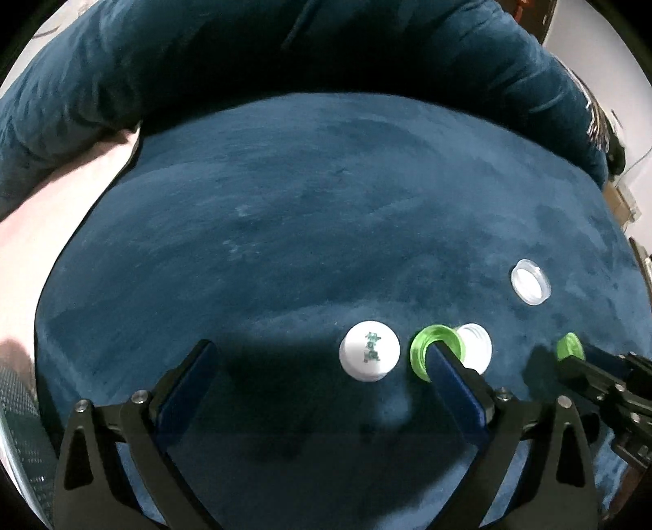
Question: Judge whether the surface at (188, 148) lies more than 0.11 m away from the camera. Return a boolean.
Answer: True

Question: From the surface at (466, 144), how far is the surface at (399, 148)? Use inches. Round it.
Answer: 5 in or so.

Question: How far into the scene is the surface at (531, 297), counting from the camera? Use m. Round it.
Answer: Its depth is about 0.15 m.

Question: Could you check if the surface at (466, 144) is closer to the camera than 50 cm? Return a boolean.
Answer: True

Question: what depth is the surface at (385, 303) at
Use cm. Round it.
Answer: Estimated at 15 cm.

